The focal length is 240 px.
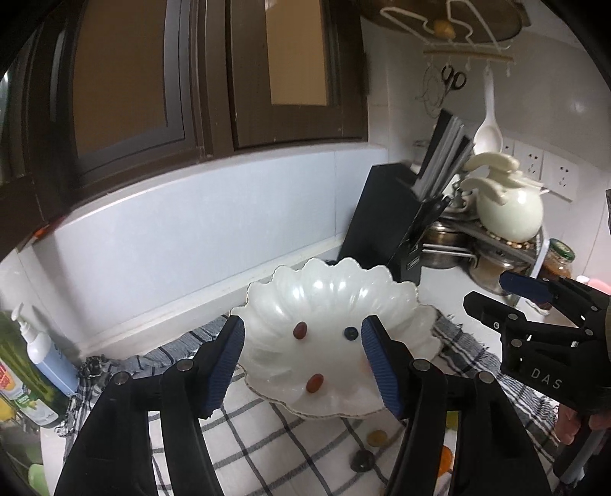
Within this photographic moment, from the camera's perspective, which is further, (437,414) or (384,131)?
(384,131)

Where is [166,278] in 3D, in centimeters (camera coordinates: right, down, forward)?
(-21.6, 3.1, 32.7)

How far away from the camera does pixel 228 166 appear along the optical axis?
32.0 centimetres

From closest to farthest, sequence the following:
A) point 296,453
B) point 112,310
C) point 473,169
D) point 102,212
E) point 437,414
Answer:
point 437,414
point 296,453
point 102,212
point 112,310
point 473,169

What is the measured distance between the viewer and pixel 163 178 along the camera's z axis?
291 millimetres

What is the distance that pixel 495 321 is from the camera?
0.109 m

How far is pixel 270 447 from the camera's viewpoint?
20.6 centimetres

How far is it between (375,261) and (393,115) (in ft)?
1.228

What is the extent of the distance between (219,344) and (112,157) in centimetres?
44.6

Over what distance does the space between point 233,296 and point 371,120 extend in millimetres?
530

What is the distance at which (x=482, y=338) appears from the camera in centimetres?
30.0

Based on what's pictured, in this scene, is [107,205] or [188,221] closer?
[107,205]

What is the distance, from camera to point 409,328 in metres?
0.310

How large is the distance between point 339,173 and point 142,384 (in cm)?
46.6

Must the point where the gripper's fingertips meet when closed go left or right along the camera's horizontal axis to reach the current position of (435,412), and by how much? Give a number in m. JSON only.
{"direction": "right", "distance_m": 0.039}

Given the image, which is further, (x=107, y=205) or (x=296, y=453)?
(x=107, y=205)

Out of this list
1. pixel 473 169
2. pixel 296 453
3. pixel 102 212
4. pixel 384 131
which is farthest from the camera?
pixel 384 131

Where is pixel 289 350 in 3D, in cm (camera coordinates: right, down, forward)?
(-2.0, 13.4, 32.4)

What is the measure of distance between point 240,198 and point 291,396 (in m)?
0.294

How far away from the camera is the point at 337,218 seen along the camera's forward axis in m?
0.502

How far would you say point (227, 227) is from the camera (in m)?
0.359

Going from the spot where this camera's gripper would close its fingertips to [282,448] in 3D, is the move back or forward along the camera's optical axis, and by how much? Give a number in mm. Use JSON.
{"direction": "forward", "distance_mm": 74}

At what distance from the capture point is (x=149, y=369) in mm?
286

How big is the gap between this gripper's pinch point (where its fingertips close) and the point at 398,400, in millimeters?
76

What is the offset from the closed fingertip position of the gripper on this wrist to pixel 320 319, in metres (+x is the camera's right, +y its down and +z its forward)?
(0.029, 0.063, 0.244)

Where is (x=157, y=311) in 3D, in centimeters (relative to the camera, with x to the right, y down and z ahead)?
(-24.5, 8.7, 33.3)

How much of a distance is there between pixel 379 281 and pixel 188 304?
0.327 m
